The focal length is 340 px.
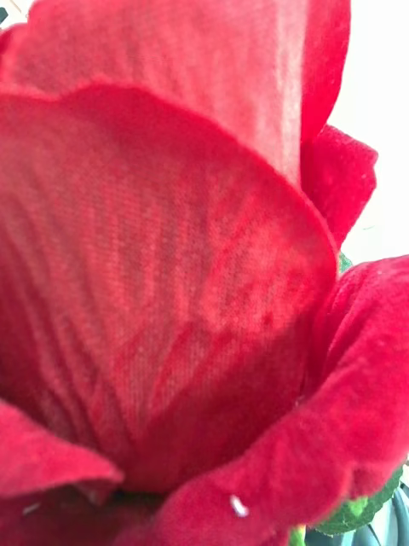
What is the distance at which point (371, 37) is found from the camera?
215.0cm

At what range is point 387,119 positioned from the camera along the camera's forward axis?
2459 millimetres

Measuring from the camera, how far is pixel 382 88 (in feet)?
7.610
